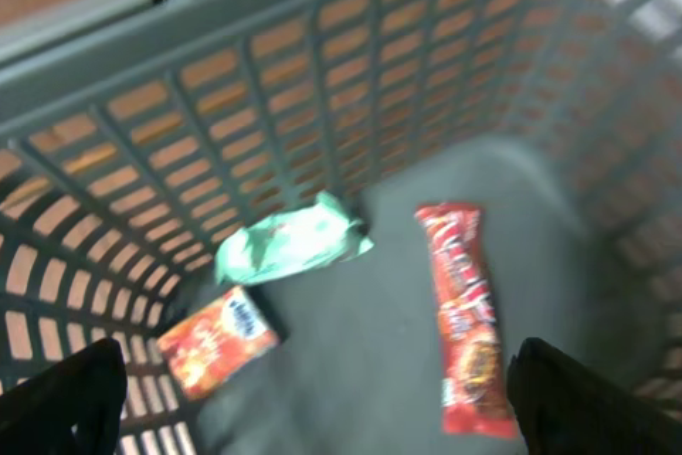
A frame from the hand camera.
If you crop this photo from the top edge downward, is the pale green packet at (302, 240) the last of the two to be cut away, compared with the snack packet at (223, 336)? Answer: no
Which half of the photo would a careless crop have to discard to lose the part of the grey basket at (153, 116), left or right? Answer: left
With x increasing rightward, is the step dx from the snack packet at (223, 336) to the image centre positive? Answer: yes
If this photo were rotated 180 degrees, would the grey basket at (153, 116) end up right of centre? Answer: yes
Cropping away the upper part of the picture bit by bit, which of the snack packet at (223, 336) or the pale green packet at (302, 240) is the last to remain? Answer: the snack packet
